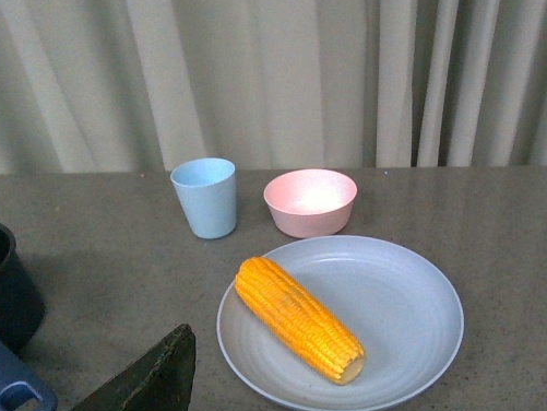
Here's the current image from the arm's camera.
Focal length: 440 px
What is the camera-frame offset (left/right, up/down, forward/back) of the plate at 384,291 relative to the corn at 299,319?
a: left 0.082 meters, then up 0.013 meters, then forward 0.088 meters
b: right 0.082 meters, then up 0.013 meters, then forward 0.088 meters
b
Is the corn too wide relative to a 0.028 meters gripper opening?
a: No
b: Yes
b
